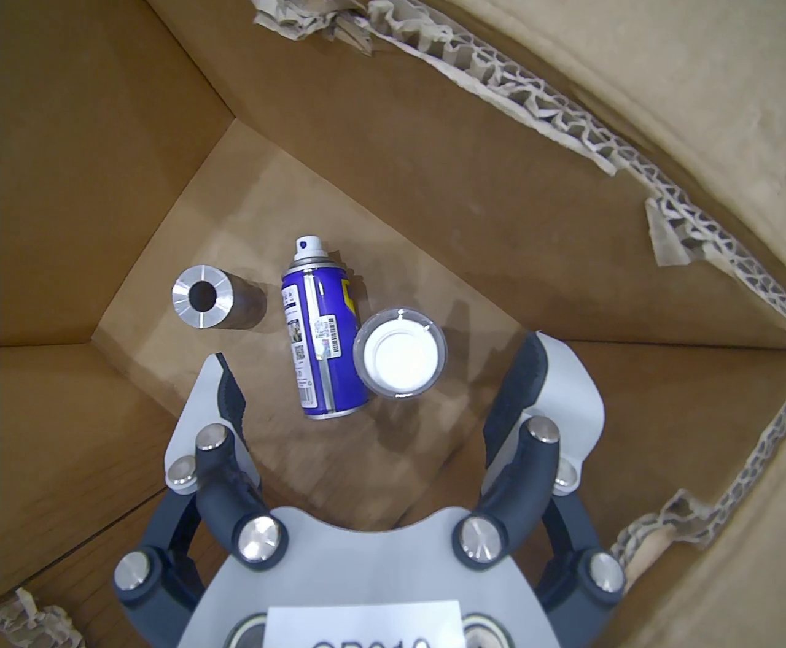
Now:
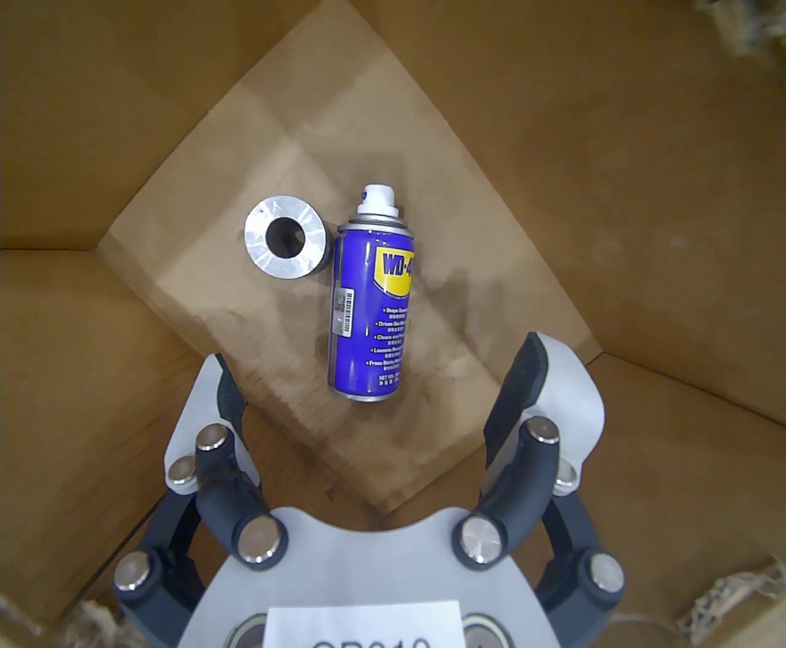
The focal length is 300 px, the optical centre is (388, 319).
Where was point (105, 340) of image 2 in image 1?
[85, 405]
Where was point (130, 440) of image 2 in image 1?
[91, 475]
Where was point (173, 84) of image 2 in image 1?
[125, 210]
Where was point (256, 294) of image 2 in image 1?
[211, 353]
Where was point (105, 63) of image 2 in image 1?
[68, 206]
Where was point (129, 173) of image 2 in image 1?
[106, 279]
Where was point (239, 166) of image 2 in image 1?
[186, 257]
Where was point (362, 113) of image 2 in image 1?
[270, 197]
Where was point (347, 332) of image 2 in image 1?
moved
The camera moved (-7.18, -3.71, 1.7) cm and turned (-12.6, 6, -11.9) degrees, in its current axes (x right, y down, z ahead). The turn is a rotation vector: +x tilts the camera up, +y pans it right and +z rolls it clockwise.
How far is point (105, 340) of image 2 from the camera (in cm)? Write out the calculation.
Same point in image 1: (85, 405)
Lens distortion: too large to triangulate
Depth ~ 14.7 cm
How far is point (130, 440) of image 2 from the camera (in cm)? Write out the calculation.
Same point in image 1: (91, 475)
Lens distortion: too large to triangulate
Depth ~ 12.4 cm
